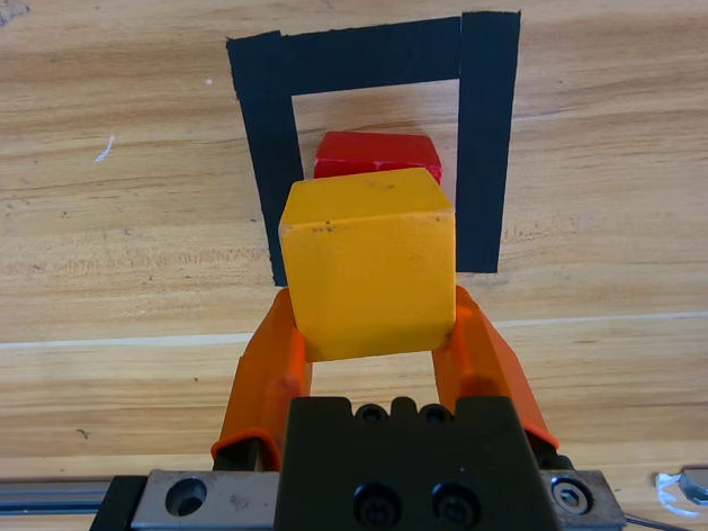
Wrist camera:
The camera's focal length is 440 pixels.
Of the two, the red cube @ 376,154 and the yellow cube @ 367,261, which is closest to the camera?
The yellow cube
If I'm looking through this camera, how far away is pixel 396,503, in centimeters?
6.5 centimeters
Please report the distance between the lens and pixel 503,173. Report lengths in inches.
7.0 inches
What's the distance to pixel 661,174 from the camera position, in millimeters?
175 millimeters
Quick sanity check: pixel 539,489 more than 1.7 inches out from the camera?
Yes
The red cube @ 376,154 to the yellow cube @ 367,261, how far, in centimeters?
4.8 centimeters
